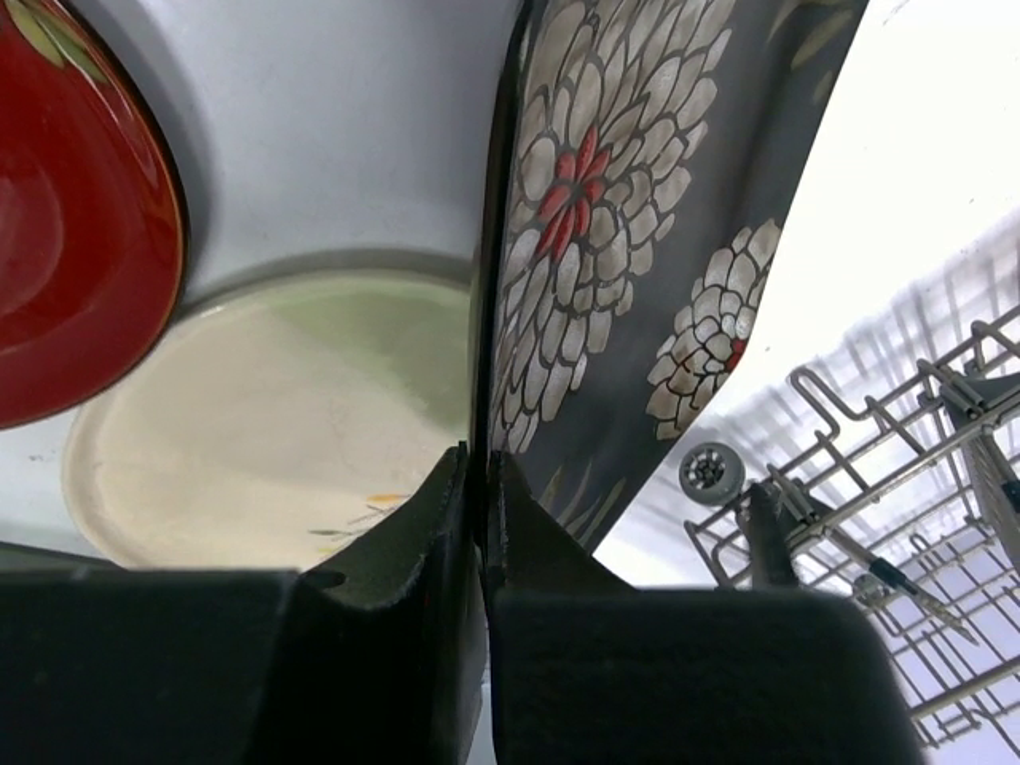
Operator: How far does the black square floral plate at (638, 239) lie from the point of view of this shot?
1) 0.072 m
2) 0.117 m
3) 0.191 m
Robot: 3)
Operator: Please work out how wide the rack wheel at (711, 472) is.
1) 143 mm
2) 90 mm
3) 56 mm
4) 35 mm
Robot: 4)
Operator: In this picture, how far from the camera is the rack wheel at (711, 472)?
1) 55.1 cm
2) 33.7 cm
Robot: 2)
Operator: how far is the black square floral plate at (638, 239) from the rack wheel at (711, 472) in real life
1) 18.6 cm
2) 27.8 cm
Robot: 1)
